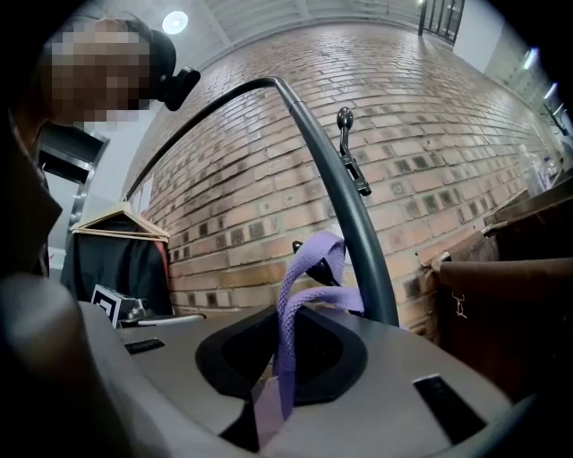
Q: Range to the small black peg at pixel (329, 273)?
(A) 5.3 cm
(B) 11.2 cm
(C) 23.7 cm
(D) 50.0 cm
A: (B) 11.2 cm
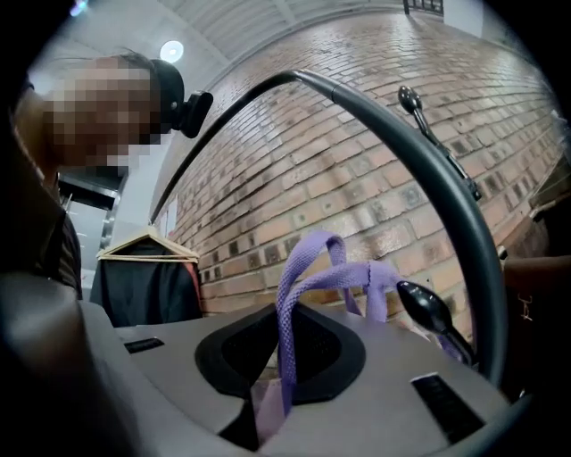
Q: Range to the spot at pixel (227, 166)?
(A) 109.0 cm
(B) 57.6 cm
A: (B) 57.6 cm
